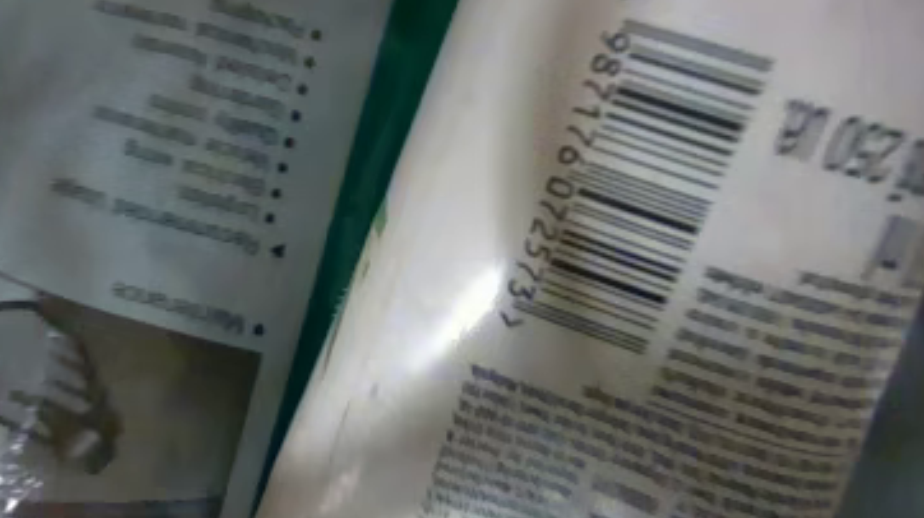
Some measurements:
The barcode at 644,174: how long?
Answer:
0.03 m.
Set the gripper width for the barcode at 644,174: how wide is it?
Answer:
0.01 m.
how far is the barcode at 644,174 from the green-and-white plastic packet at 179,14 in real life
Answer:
0.08 m.
